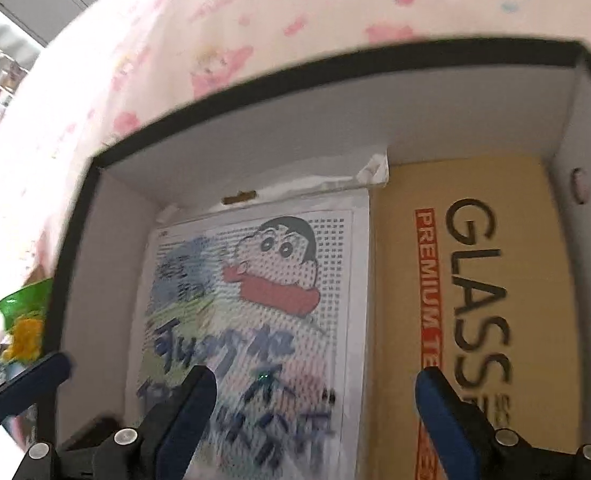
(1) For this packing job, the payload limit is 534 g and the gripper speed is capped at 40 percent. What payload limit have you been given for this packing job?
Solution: 534 g
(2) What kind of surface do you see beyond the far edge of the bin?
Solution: A pale surface with a pink floral pattern
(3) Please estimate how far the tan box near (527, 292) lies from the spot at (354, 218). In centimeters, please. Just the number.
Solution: 9.6
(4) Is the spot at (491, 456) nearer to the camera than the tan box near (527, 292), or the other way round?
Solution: spot at (491, 456)
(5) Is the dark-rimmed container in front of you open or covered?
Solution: Open at the top
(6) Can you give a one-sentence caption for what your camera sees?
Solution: A cartoon-printed package and a tan box marked for premium glass sit side by side in a pale bin with a black rim.
